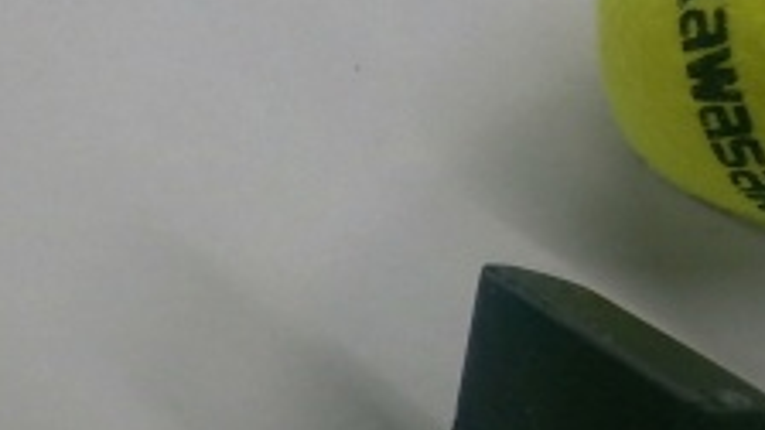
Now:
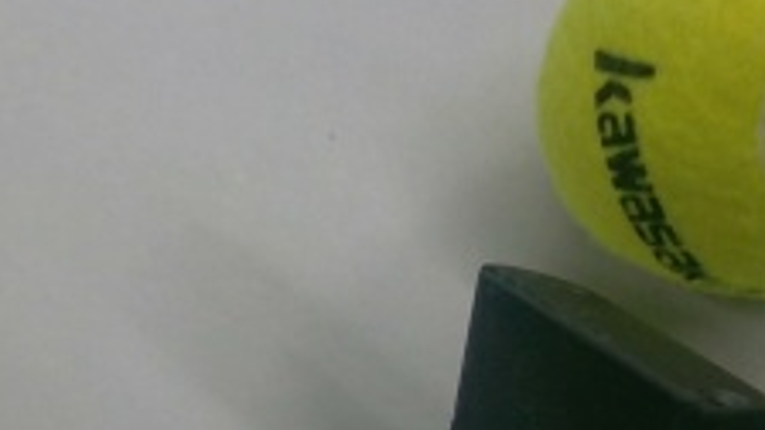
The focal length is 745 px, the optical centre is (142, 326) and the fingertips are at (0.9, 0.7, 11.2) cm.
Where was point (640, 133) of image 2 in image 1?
[733, 30]
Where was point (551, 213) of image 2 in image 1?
[601, 146]
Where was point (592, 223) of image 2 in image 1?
[656, 147]
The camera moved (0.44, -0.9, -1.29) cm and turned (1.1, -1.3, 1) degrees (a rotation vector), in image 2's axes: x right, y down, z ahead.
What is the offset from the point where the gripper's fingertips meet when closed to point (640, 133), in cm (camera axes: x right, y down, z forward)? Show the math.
In image 1: (733, 30)
Lens distortion: small
With the camera's turn undone = (733, 30) rotated by (-1.1, 1.3, -1) degrees = (751, 31)
Shift in x = 751 - 640 = 111 px
Pixels from centre = 751 - 142 = 609 px
Depth = (focal length · move right - pixels from centre · move ahead) / shift = (745 · 0.44 - 609 · (-1.29)) / 111 = (327.8 - (-785.61)) / 111 = 1113.41 / 111 = 10.0 cm
Right of the camera = (x - centre x) · depth / focal length = (640 - 142) · 10.0 / 745 = 6.7 cm
Down from the camera = (y - centre y) · depth / focal length = (133 - 326) · 10.0 / 745 = -2.6 cm
From the fingertips = (right, down, depth) - fingertips = (6.7, -2.6, 10.0) - (0.9, 0.7, 11.2) = (5.8, -3.3, -1.2) cm
If I closed now, would that point be between the fingertips? no
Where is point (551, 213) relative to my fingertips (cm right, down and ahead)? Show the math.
In image 1: (601, 146)
Lens distortion: small
With the camera's turn undone = (601, 146) rotated by (-1.1, 1.3, -1) degrees = (619, 150)
Shift in x = 619 - 551 = 68 px
Pixels from centre = 619 - 142 = 477 px
Depth = (focal length · move right - pixels from centre · move ahead) / shift = (745 · 0.44 - 477 · (-1.29)) / 68 = (327.8 - (-615.33)) / 68 = 943.13 / 68 = 13.9 cm
Right of the camera = (x - centre x) · depth / focal length = (551 - 142) · 13.9 / 745 = 7.6 cm
Down from the camera = (y - centre y) · depth / focal length = (213 - 326) · 13.9 / 745 = -2.1 cm
From the fingertips = (right, down, depth) - fingertips = (7.6, -2.1, 13.9) - (0.9, 0.7, 11.2) = (6.7, -2.8, 2.7) cm
If I closed now, would that point be between the fingertips? no
